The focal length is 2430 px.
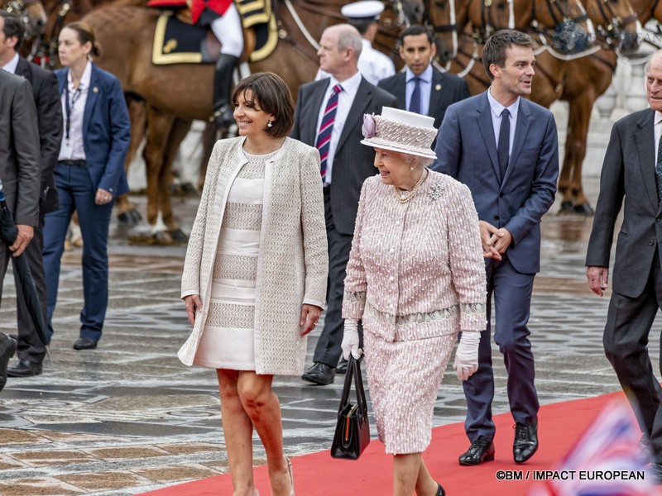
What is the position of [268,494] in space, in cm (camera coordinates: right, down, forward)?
(-24, 96, 945)

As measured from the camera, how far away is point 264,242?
901 centimetres

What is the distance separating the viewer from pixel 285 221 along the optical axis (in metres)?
9.09

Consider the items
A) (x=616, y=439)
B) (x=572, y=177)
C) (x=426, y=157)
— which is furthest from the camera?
(x=572, y=177)

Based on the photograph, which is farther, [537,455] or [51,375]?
[51,375]

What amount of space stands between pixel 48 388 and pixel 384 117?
197 inches

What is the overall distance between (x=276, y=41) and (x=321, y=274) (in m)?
16.4

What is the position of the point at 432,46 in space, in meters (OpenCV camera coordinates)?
(0.69, -1.38, 16.62)

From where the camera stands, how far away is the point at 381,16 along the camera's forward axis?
26.4 meters

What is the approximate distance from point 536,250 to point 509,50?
0.89 m

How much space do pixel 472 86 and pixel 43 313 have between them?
12586 mm

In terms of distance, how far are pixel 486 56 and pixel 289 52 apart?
14.7 metres

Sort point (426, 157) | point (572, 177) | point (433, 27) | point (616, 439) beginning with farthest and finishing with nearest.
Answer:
1. point (572, 177)
2. point (433, 27)
3. point (426, 157)
4. point (616, 439)

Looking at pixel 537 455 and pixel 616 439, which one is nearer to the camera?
pixel 616 439

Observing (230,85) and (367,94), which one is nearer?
(367,94)

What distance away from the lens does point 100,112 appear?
632 inches

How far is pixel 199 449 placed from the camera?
10651mm

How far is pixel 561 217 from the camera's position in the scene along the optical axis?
33040mm

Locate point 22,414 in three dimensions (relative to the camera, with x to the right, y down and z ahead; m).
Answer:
(-1.51, 0.82, 11.89)

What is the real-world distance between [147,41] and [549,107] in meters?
6.36

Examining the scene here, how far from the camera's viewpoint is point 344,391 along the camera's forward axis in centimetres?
829

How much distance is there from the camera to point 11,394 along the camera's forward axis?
1289 centimetres

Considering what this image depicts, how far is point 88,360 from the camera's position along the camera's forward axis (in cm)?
1488
